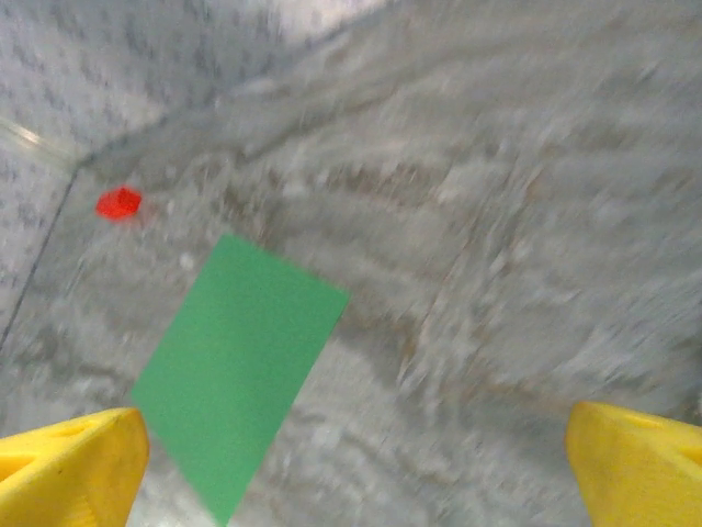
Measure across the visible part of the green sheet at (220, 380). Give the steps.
True size ≈ 19.4 cm
Edge pixels: (176, 462), (284, 262)
Size in the image = √((284 - 176)² + (462 - 262)²) = 227 px
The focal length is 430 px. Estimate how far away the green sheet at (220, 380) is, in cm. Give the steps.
Distance = focal length · true size / size in the image = 430 · 19.4 / 227 = 36.7 cm
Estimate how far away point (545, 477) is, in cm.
21.4
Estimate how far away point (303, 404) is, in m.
0.31
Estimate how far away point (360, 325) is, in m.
0.31
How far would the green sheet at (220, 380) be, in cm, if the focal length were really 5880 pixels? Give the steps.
Distance = focal length · true size / size in the image = 5880 · 19.4 / 227 = 502.5 cm
